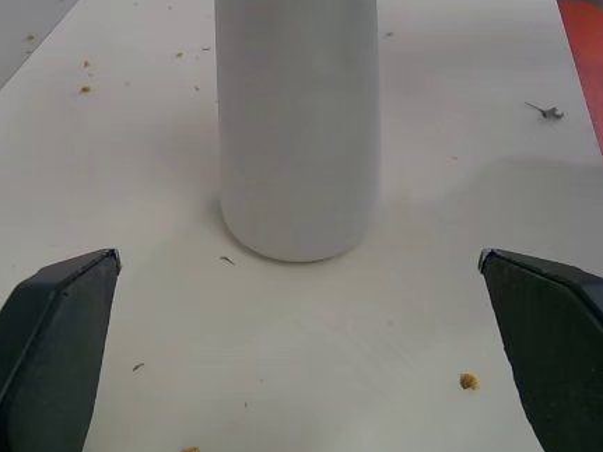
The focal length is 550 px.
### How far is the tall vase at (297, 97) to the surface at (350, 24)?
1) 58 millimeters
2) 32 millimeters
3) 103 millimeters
2) 32 millimeters

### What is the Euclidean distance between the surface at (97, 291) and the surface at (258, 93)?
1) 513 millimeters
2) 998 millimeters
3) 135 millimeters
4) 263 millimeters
3) 135 millimeters

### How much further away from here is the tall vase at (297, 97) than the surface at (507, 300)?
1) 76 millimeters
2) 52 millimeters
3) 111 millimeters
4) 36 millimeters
3) 111 millimeters

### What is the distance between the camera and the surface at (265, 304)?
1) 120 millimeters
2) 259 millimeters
2) 259 millimeters

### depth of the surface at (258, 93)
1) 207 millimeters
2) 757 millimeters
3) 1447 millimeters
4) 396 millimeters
1) 207 millimeters

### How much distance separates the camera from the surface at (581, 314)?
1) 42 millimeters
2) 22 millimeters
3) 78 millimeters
3) 78 millimeters

